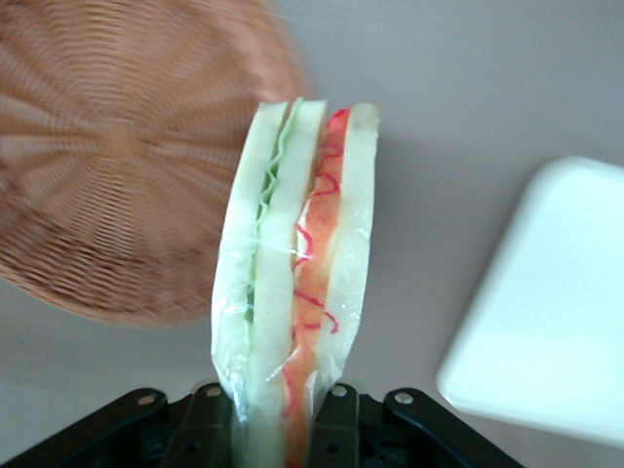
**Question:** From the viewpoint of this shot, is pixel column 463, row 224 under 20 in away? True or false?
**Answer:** true

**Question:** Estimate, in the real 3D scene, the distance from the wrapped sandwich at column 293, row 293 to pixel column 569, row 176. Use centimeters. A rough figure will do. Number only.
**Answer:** 28

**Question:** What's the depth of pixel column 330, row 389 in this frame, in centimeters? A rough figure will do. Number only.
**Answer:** 12

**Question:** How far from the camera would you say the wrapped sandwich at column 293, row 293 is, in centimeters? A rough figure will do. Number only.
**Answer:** 12

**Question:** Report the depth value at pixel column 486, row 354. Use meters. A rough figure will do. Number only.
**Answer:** 0.37

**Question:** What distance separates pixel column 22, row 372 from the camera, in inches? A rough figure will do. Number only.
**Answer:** 16

